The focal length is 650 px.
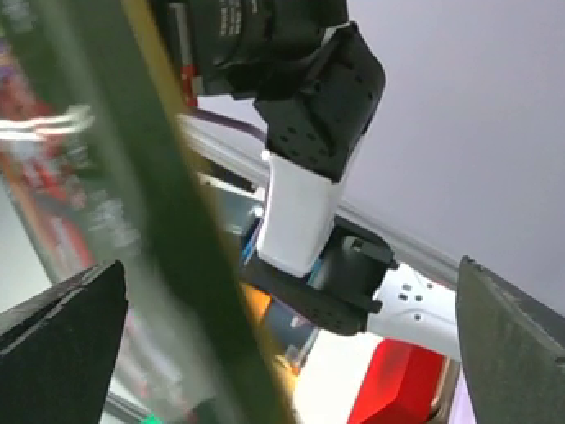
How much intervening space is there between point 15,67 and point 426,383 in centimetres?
109.5

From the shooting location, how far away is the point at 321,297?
0.59 metres

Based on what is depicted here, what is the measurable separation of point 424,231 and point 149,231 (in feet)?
2.76

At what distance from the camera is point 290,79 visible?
1.301 feet

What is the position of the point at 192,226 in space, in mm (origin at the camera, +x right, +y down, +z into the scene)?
(-18, 3, 132)

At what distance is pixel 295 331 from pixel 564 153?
2019 mm

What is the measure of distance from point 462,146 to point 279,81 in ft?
1.55

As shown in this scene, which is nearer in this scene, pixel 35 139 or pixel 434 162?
pixel 35 139

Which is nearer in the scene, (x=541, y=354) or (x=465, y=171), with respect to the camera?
(x=541, y=354)

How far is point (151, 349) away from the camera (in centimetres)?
17.7

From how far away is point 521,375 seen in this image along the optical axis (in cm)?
9.8

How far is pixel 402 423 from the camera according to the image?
1.15 meters

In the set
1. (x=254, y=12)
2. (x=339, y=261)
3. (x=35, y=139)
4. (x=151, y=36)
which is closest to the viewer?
(x=151, y=36)

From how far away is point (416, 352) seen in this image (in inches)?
46.41

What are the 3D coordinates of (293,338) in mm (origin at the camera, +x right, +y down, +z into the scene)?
(50, 517, 2670)

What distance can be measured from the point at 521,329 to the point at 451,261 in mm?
865

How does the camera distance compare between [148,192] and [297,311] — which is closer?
[148,192]

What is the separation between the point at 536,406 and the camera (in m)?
0.09

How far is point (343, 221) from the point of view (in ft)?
2.05

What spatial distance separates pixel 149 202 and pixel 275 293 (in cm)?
48.2

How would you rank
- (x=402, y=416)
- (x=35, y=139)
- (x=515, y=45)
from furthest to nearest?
(x=402, y=416)
(x=515, y=45)
(x=35, y=139)

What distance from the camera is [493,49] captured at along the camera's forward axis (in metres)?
0.71

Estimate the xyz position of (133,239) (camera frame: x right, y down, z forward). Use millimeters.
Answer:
(-32, 6, 143)
